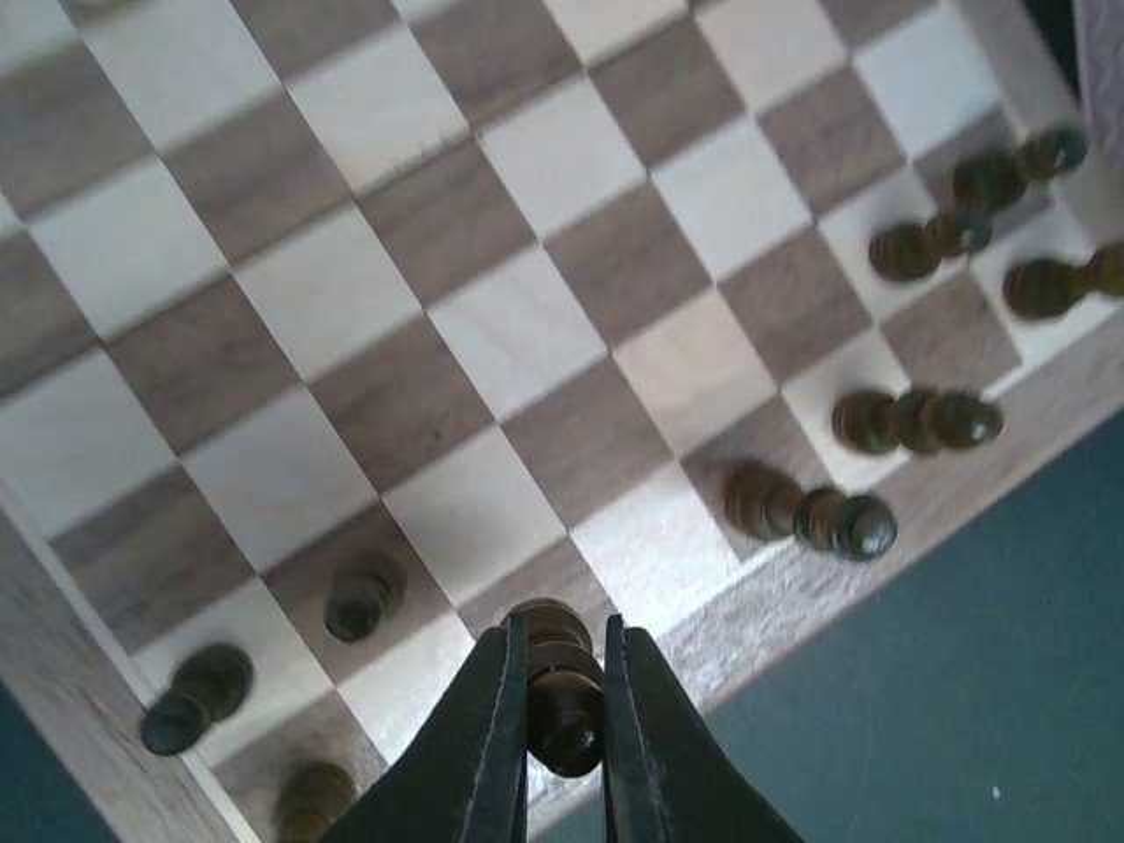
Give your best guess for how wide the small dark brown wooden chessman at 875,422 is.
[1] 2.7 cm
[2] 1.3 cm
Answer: [2]
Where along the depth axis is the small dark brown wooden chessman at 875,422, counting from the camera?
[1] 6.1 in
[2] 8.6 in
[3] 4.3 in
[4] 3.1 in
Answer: [1]
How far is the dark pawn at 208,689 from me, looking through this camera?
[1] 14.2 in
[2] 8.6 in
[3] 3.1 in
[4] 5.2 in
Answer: [4]
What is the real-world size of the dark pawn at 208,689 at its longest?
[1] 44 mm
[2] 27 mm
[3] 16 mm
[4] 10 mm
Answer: [2]
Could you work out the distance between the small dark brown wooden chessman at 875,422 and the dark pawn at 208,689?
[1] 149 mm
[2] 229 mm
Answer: [1]
